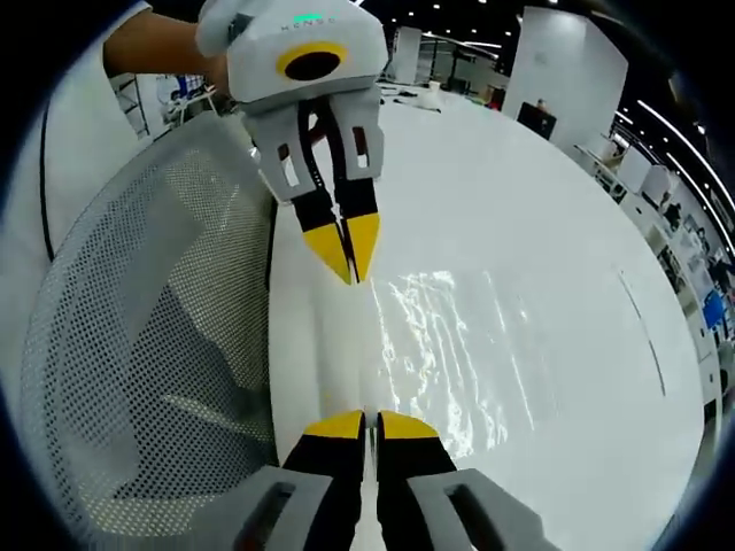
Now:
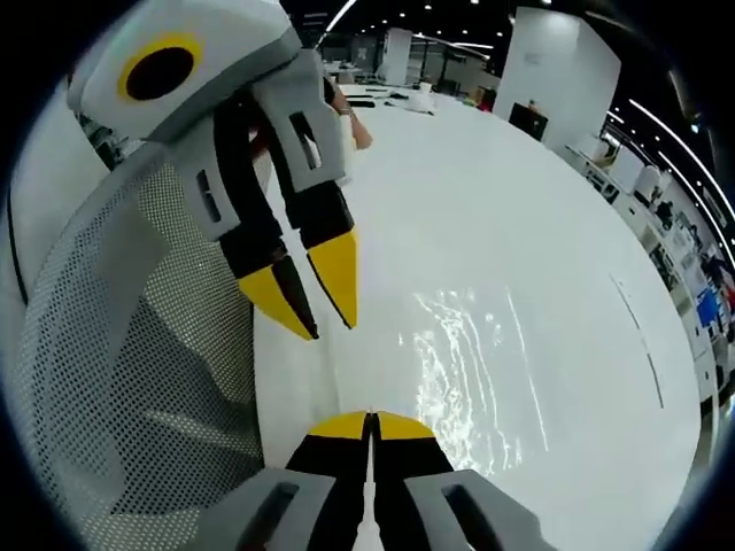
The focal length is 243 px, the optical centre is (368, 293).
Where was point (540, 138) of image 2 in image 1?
[548, 137]
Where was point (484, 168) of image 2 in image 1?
[493, 166]
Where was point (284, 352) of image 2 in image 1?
[298, 342]
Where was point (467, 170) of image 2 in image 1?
[477, 168]
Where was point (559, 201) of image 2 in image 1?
[568, 199]
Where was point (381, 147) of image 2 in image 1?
[392, 145]
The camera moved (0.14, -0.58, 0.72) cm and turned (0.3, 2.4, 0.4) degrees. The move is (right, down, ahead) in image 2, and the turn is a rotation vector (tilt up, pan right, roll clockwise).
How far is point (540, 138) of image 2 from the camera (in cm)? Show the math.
In image 1: (548, 137)
Lens distortion: too large to triangulate
Depth by eye ≈ 157.9 cm
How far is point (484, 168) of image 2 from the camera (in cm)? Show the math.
In image 1: (493, 166)
Lens distortion: too large to triangulate
Depth by eye ≈ 42.0 cm
